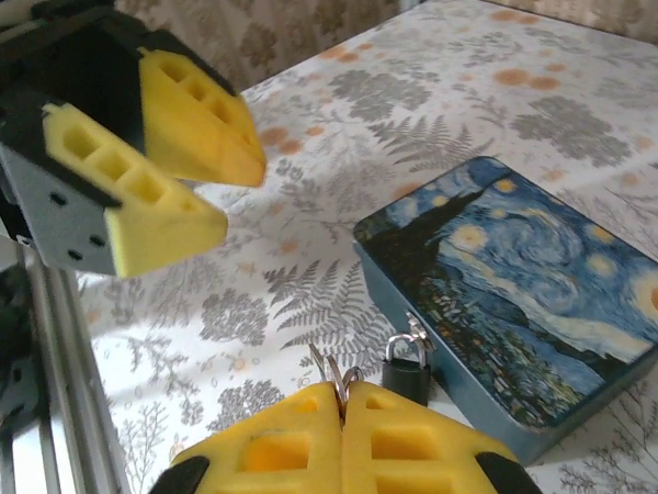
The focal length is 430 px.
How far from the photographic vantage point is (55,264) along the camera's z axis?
157 mm

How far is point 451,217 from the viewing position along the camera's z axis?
0.957ft

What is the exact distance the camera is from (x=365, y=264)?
30.3 cm

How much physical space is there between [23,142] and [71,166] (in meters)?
0.013

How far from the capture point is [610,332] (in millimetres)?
218

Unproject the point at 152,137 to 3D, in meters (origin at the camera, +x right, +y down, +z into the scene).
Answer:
(-0.075, -0.047, 0.183)

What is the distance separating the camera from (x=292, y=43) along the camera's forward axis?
28.73 inches

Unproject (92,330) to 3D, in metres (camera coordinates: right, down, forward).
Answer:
(-0.215, 0.076, 0.390)

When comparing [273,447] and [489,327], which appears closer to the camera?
[273,447]

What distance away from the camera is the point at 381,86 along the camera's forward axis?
572 millimetres

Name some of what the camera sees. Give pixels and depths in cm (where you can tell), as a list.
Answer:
- key (330, 367)
- padlock (404, 373): 27.5 cm
- tin (530, 277): 24.9 cm

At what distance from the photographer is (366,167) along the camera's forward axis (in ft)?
1.525

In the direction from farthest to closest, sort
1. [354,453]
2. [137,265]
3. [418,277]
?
1. [418,277]
2. [137,265]
3. [354,453]

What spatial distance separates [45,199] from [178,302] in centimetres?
27.4

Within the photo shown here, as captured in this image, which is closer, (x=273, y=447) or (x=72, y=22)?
(x=273, y=447)

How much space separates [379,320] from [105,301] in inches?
10.43

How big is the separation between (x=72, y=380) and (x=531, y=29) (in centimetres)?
69.7

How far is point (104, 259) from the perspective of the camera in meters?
0.145
